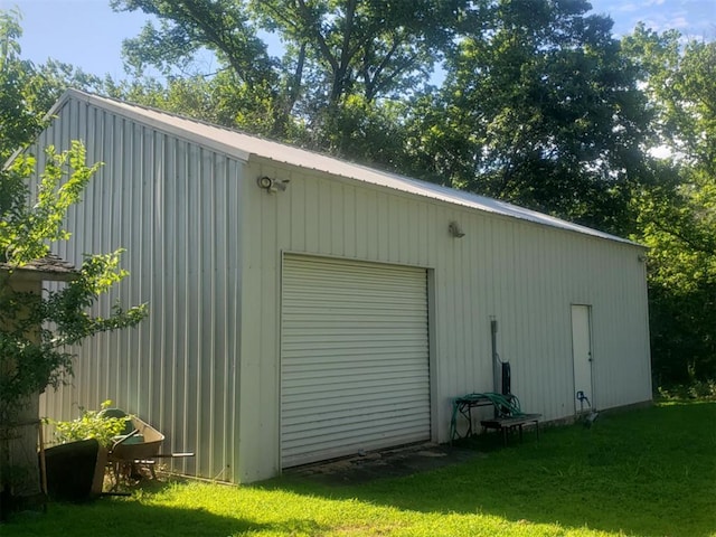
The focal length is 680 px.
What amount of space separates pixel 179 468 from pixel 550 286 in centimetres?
771

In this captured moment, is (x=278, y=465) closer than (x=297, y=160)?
Yes

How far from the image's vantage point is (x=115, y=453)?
22.5 feet

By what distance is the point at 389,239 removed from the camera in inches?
363

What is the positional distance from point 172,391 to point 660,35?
24159 mm

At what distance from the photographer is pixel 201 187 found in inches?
304

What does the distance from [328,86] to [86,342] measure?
69.2 feet

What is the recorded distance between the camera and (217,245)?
7.46 m

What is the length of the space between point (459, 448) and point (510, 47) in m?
19.2

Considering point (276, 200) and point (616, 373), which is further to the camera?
point (616, 373)

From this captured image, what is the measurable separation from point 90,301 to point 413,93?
24.1 metres

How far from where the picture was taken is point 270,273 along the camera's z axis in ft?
24.7

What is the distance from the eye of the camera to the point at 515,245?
462 inches

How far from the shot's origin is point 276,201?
765 cm

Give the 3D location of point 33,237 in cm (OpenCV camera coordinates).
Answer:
(-277, -26, 580)

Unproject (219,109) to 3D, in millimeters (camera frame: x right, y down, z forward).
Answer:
(-5147, -5938, 25328)

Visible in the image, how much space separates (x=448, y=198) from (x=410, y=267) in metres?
1.80

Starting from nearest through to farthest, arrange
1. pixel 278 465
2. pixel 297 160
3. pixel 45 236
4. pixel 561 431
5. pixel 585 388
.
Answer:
pixel 45 236, pixel 278 465, pixel 297 160, pixel 561 431, pixel 585 388

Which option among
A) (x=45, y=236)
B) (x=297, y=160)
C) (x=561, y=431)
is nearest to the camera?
(x=45, y=236)

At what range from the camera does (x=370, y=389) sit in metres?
8.99

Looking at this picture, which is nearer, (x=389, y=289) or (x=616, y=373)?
(x=389, y=289)

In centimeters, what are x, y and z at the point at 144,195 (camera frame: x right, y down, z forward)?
(-263, -91, 841)

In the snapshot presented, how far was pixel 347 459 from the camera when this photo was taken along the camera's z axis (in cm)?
833
